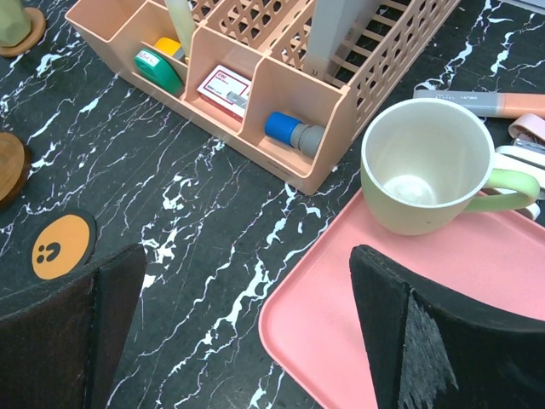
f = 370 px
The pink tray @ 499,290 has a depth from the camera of 296 mm.
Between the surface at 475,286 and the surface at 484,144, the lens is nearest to the surface at 484,144.
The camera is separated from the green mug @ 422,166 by 313 mm.
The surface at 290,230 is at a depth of 353 mm.
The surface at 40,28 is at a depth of 534 mm.
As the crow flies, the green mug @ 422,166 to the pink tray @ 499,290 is 116 mm.
